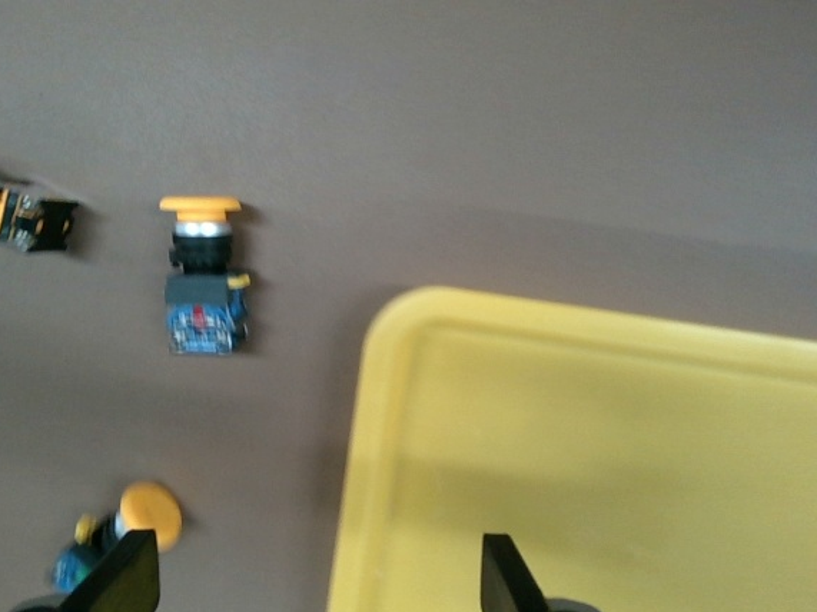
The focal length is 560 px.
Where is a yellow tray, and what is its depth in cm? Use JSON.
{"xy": [640, 449], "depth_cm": 29.7}
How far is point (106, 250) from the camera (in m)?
0.308
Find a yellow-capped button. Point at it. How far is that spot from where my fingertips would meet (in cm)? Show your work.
Where the fingertips would meet: pixel (326, 546), depth ≈ 16.4 cm
Yellow-capped button: pixel (150, 506), depth ≈ 31.2 cm
Forward = object depth - fingertip depth = 31.2 - 16.4 = 14.8 cm
Right of the fingertips ≈ -10.9 cm
Down from the fingertips ≈ 3.2 cm
Total distance = √(forward² + right² + down²) = √(14.8² + (-10.9)² + 3.2²) = 18.7 cm
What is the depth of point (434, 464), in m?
0.310
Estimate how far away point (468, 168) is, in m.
0.280
